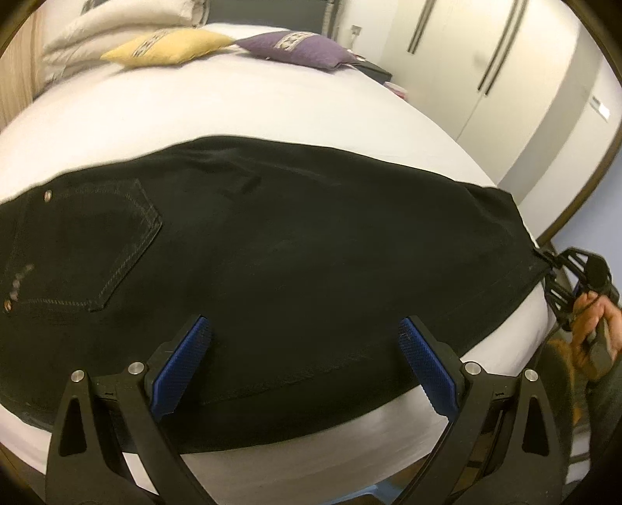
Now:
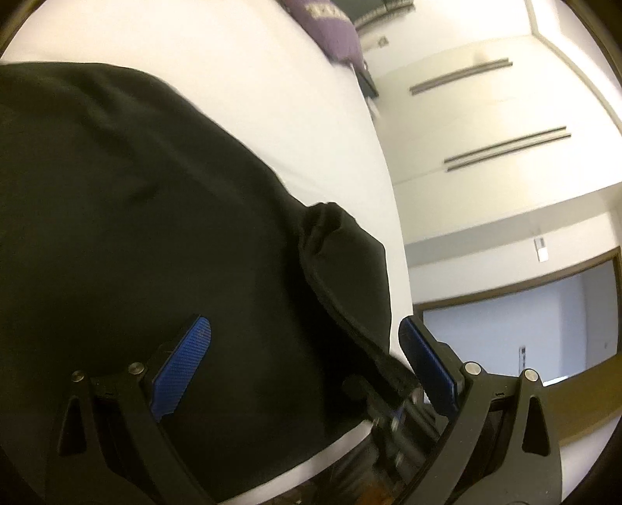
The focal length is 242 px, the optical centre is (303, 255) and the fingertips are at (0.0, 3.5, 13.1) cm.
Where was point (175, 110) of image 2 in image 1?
[248, 144]
